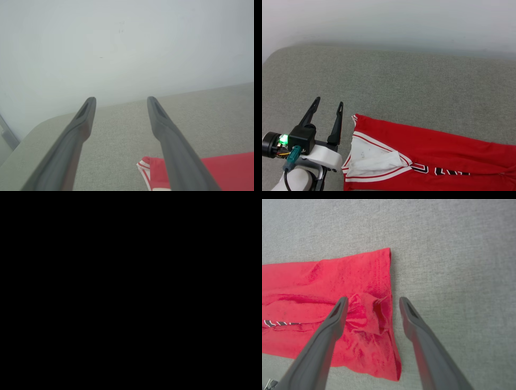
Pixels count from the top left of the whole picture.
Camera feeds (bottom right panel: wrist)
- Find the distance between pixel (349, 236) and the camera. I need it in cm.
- 17.0 cm
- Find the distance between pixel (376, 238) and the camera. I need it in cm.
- 15.9 cm
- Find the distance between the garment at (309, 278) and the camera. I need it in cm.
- 16.8 cm
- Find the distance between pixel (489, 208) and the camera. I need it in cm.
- 13.5 cm
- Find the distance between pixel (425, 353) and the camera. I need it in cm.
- 7.0 cm
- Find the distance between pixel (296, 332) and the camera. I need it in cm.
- 16.8 cm
